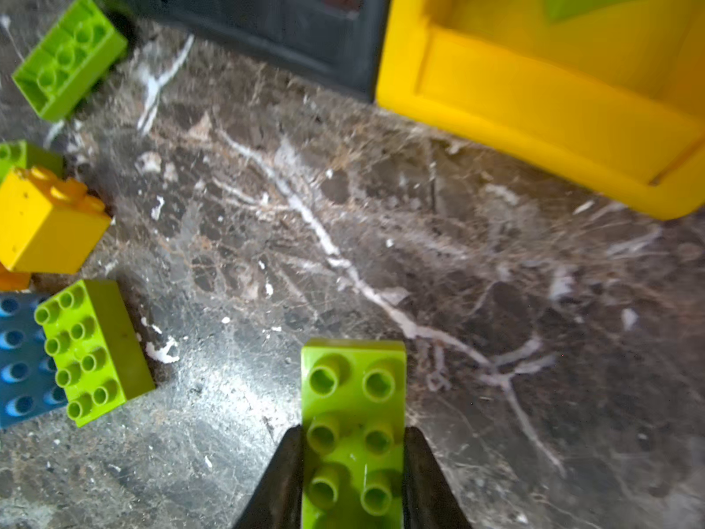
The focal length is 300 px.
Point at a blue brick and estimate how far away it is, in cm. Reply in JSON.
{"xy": [10, 390], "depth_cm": 14.8}
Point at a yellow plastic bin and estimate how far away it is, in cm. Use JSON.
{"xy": [627, 94], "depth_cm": 9.4}
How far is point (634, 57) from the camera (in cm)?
13.2
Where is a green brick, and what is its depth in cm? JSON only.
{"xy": [81, 46], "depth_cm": 16.7}
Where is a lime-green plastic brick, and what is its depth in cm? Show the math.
Pixel: (351, 373)
Edges: (306, 433), (403, 433)
Apparent span = 403 - 306 = 97 px
Real span ≈ 2.7 cm
Depth = focal length × real span / apparent span = 300 × 2.7 / 97 = 8.4 cm
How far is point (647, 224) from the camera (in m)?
0.13
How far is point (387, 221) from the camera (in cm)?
14.9
